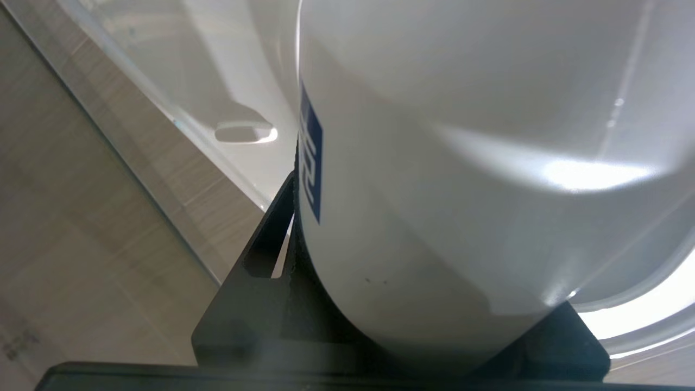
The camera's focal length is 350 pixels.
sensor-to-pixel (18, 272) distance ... 43 cm
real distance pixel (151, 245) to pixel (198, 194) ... 9 cm
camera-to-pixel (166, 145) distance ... 36 cm
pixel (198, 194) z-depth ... 37 cm
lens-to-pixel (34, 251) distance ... 42 cm
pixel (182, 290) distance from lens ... 40 cm
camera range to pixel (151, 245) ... 39 cm
